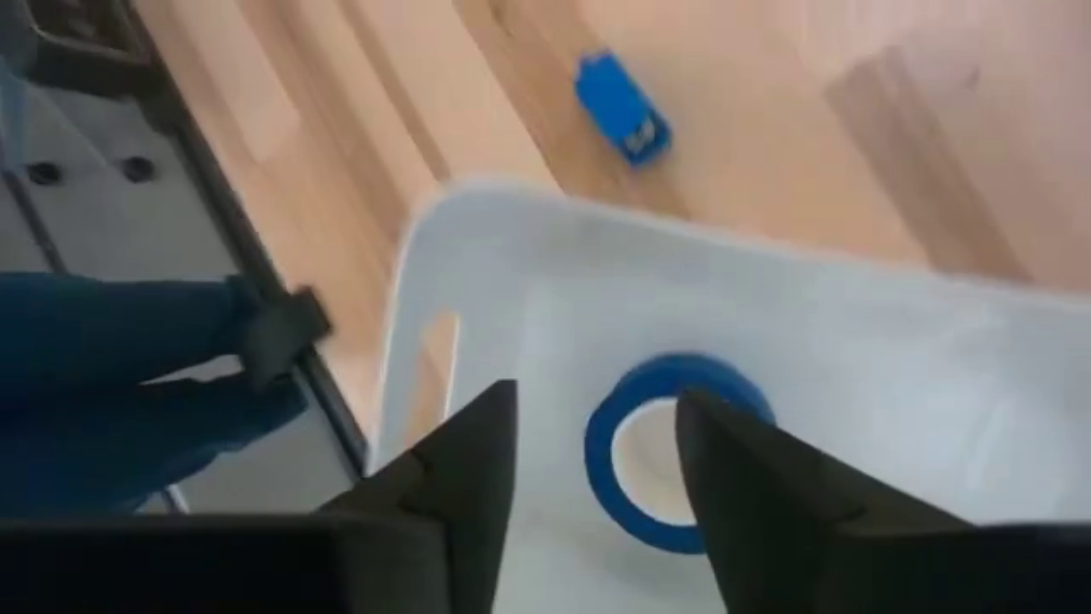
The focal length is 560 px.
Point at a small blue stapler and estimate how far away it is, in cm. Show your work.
Position in the image: (617, 110)
Edge pixels: (580, 60), (657, 156)
Span in the image = √((657 − 580)² + (156 − 60)²) = 123 px
True span ≈ 4.1 cm
Distance from the camera = focal length × true span / span in the image = 560 × 4.1 / 123 = 18.7 cm
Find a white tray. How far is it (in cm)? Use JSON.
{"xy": [887, 343], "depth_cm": 17.8}
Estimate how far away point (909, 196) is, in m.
0.17
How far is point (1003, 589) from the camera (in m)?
0.04
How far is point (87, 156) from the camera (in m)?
1.48
